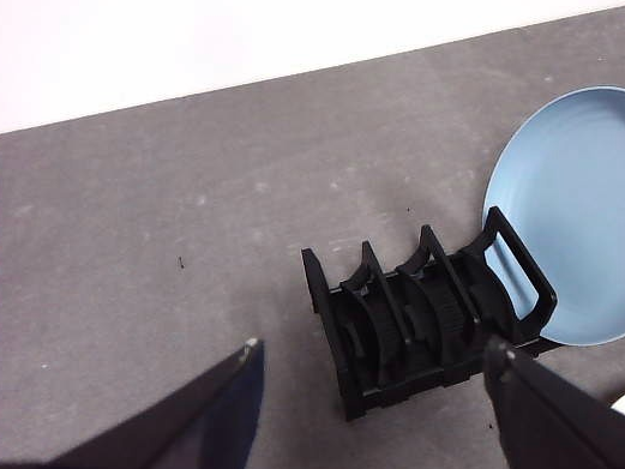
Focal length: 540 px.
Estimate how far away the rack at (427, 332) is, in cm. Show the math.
Actual size: about 17.7 cm
Edges: (325, 335), (540, 270)
Apparent size = sqrt((540 - 325)^2 + (335 - 270)^2) = 225 px
Depth = focal length * actual size / apparent size = 540 * 17.7 / 225 = 42.5 cm
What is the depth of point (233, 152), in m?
0.652
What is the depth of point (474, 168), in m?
0.625
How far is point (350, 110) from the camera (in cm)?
69.9
